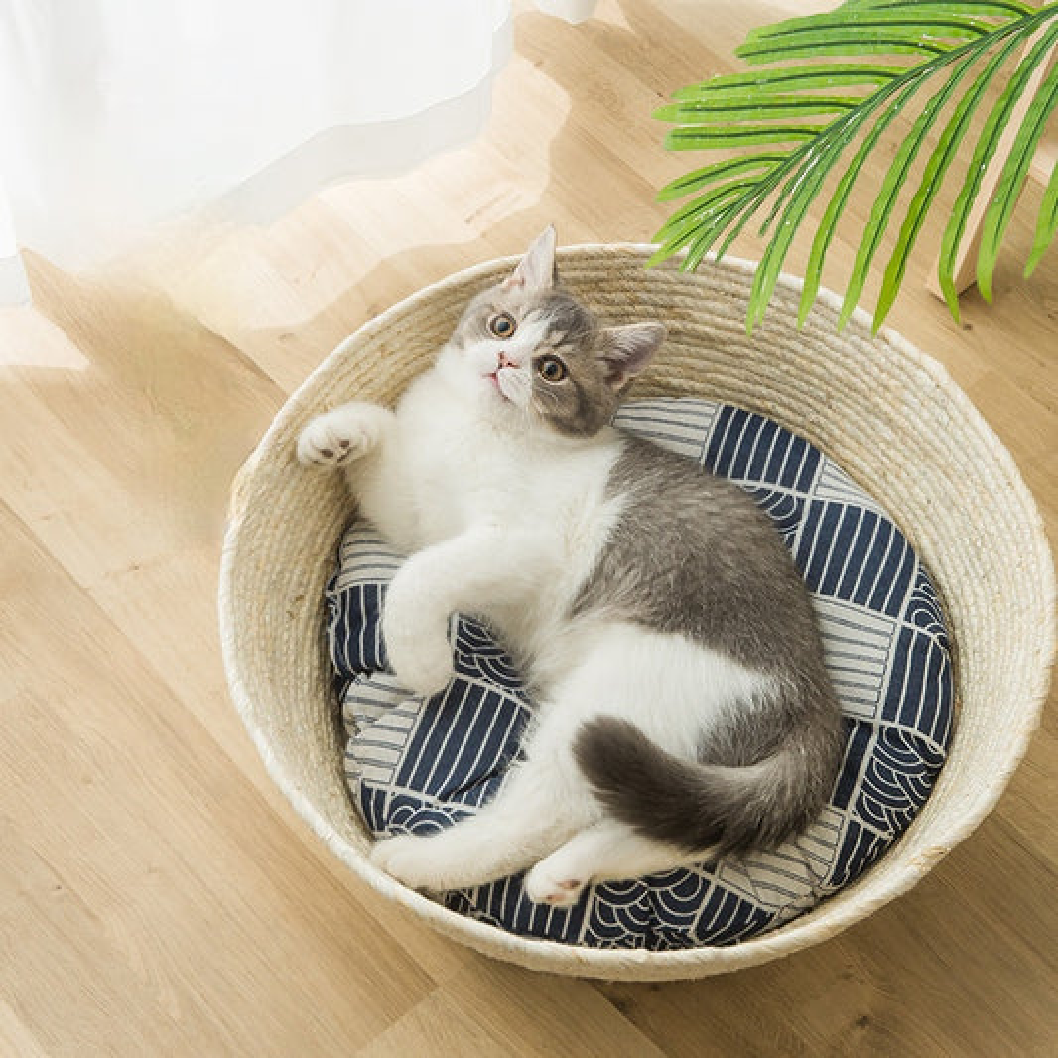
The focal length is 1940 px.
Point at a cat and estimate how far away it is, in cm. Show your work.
Pixel: (590, 604)
Edge pixels: (459, 324), (703, 854)
Span in pixels = √((703 - 459)² + (854 - 324)²) = 583 px
Physical span ≈ 28.7 cm
Distance = focal length × physical span / span in pixels = 1940 × 28.7 / 583 = 95.5 cm
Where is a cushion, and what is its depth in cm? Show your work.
Pixel: (493, 703)
Edge pixels: (350, 781), (945, 638)
Span in pixels = √((945 - 350)² + (781 - 638)²) = 612 px
Physical span ≈ 31.0 cm
Distance = focal length × physical span / span in pixels = 1940 × 31.0 / 612 = 98.3 cm
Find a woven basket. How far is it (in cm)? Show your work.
Pixel: (715, 364)
Edge pixels: (221, 584), (1043, 536)
Span in pixels = √((1043 - 221)² + (584 - 536)²) = 823 px
Physical span ≈ 42.8 cm
Distance = focal length × physical span / span in pixels = 1940 × 42.8 / 823 = 100.9 cm
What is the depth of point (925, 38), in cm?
72.2
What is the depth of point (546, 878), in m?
0.90
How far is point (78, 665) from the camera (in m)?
1.06
